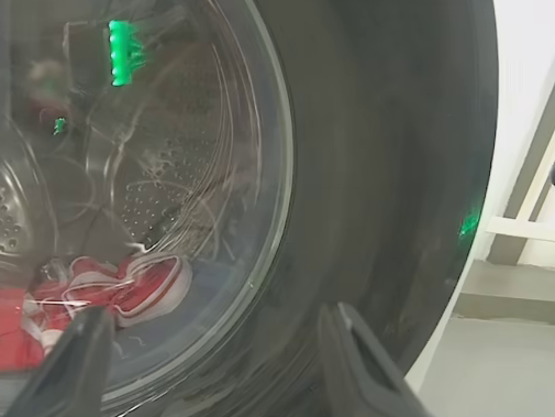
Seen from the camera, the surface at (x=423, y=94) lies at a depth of 26.8 centimeters.
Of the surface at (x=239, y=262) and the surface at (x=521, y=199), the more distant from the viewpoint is the surface at (x=521, y=199).
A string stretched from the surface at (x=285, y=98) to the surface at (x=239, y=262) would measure 10.6 centimeters.
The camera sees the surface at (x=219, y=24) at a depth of 29.3 centimeters.
